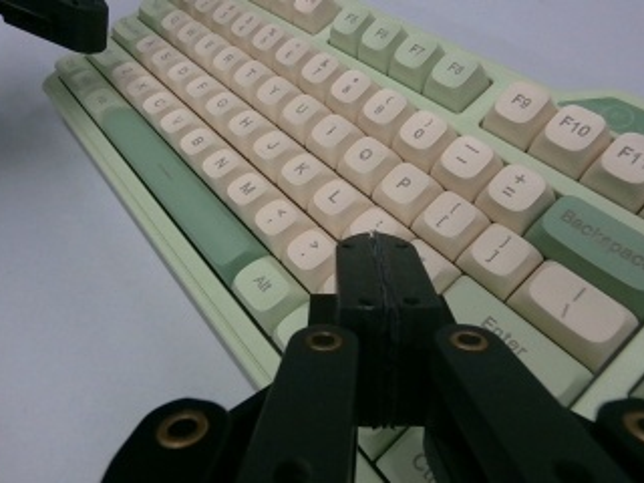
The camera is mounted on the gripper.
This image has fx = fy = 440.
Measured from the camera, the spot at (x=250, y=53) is 206 millimeters away.
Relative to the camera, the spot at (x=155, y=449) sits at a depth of 51 millimeters.
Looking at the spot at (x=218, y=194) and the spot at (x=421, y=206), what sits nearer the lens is the spot at (x=421, y=206).
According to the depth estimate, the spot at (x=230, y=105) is 186 millimeters from the camera.
